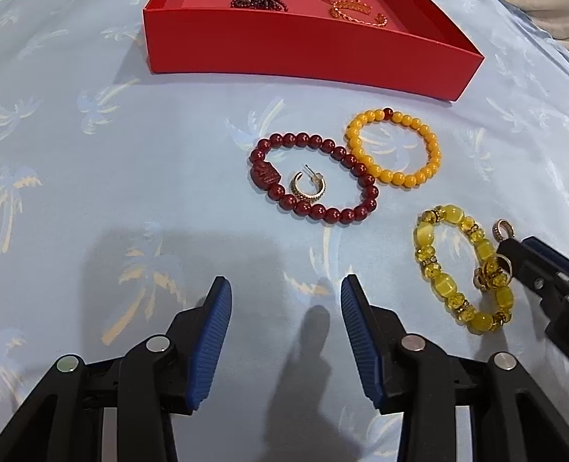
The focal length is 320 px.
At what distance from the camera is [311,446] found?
11.2cm

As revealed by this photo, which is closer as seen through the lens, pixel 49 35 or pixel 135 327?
pixel 135 327

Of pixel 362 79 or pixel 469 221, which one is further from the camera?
pixel 362 79

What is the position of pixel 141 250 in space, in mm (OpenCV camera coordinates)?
(-65, 10, 136)

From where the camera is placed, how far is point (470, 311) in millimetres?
144

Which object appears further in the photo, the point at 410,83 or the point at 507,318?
the point at 410,83

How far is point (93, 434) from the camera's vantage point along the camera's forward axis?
0.189 feet

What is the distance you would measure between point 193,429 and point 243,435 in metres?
0.020

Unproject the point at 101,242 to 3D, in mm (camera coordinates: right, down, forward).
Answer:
(-86, 7, 133)

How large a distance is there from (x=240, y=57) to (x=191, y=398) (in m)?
0.187

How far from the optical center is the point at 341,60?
184 millimetres

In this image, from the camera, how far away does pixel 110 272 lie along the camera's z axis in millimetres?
129

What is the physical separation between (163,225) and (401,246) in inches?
4.71

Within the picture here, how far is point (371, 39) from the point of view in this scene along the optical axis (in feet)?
0.552

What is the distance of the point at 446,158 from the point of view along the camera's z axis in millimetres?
191

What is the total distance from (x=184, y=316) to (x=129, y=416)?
0.043 meters

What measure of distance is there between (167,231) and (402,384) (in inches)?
4.65

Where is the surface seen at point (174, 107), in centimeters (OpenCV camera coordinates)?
(-6.7, -7.3, 17.3)

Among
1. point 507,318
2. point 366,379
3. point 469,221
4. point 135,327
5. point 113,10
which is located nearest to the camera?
point 366,379

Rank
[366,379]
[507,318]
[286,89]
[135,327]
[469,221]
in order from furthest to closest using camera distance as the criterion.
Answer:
[286,89] > [469,221] > [507,318] > [135,327] > [366,379]

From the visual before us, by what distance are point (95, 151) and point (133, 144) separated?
0.024 metres

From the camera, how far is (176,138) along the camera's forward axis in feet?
0.540

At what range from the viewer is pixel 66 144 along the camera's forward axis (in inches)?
5.92
